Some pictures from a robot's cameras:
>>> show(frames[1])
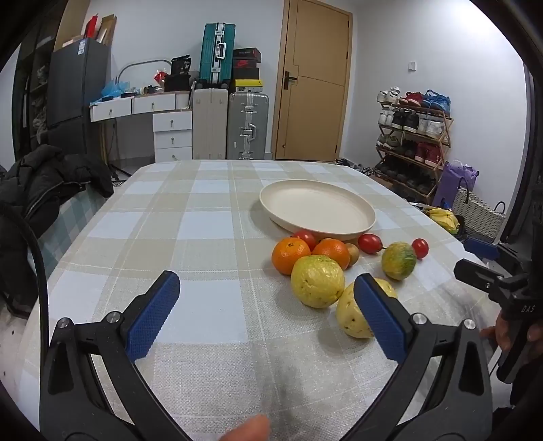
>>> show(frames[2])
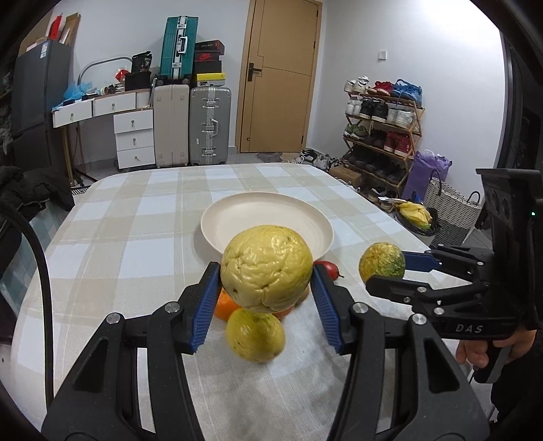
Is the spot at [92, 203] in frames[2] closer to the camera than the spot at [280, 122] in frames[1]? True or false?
True
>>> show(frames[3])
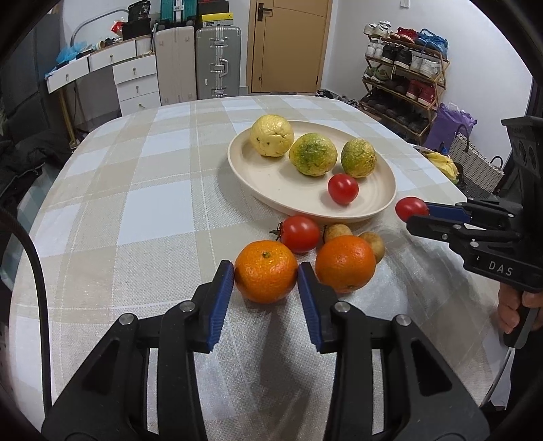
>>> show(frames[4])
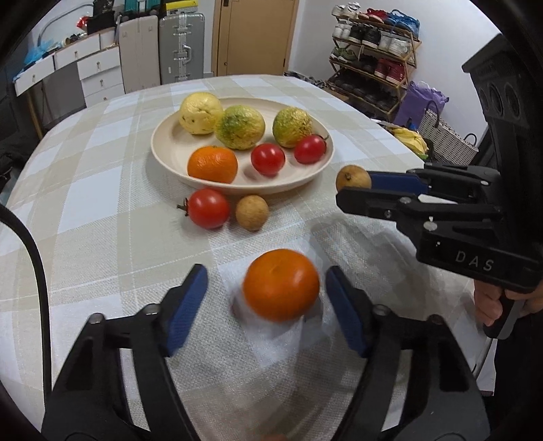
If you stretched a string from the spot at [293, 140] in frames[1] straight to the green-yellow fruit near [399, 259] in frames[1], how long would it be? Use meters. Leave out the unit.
2.38
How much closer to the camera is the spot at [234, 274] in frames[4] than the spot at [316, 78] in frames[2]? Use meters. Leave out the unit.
2.06
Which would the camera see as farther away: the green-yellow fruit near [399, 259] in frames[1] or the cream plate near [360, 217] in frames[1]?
cream plate
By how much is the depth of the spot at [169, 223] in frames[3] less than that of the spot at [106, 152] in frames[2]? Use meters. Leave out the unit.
1.44
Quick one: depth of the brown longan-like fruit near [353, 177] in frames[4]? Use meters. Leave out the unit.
0.13
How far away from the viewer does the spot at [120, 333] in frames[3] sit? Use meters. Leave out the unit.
0.05
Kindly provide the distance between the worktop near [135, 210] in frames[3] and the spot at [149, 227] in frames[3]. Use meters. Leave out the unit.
0.03
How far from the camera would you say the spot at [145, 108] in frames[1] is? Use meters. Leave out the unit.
1.36
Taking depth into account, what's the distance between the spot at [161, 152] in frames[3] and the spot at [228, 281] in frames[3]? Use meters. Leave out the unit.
0.23
